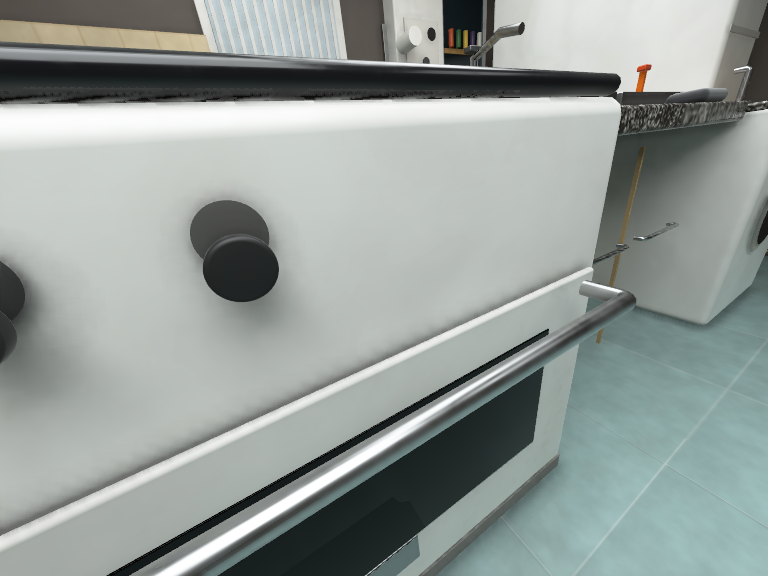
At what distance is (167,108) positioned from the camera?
198mm

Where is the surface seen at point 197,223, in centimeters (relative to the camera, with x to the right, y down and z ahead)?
(-14.1, -4.9, 21.0)

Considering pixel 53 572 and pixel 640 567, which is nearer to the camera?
pixel 53 572

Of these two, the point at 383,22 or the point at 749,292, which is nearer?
the point at 749,292

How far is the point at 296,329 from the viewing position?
28.4 cm

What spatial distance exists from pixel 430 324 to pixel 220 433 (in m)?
0.264

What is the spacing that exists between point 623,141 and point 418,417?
66.14 inches

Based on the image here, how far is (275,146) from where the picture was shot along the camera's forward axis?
227mm

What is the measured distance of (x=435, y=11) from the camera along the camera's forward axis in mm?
2338

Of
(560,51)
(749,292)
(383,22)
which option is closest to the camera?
(749,292)

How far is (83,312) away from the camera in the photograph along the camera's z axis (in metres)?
0.200

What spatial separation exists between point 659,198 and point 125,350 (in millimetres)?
1795

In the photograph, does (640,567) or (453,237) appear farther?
(640,567)

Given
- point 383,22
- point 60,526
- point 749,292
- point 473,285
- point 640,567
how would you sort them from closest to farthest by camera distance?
1. point 60,526
2. point 473,285
3. point 640,567
4. point 749,292
5. point 383,22

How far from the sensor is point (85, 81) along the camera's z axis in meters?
0.176

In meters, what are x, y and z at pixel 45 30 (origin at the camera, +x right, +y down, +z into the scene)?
(-1.817, -1.382, 1.499)

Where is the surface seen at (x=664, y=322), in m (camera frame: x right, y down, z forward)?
(1.313, 0.162, 1.307)

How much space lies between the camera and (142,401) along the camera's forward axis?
0.771ft

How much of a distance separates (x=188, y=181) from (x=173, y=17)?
250.3 cm

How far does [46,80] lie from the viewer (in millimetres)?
169

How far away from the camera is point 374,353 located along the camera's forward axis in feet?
1.128

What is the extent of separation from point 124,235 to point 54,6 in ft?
8.357

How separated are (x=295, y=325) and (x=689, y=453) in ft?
3.711
